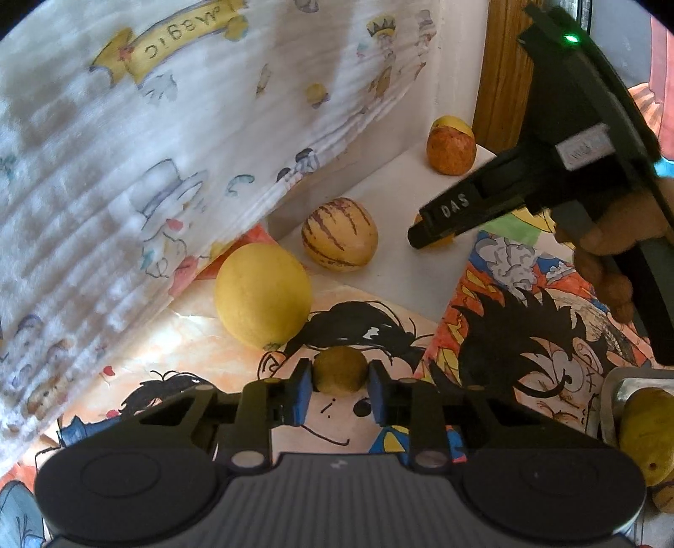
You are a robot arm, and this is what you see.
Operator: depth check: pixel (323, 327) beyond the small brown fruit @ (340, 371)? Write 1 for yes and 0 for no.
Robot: 1
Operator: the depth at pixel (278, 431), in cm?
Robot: 14.5 cm
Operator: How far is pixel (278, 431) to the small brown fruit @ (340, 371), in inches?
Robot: 1.9 in
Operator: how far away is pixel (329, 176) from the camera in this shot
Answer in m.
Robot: 0.274 m
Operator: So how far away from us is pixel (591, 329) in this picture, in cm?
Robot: 19.0 cm
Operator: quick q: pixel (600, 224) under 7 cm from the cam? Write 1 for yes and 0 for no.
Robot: 0
